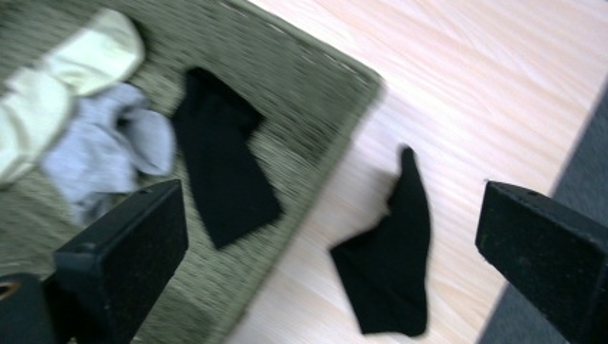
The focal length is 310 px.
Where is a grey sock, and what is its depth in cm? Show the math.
Position in the image: (116, 142)
Edges: (53, 182), (159, 113)
Apparent span = sqrt((159 - 53)^2 + (182 - 113)^2) = 126 px
Real span: about 11.1 cm
Distance = focal length * real span / apparent span = 310 * 11.1 / 126 = 27.3 cm
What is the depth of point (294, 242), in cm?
29.2
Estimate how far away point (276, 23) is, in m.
0.20
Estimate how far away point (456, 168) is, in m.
0.30
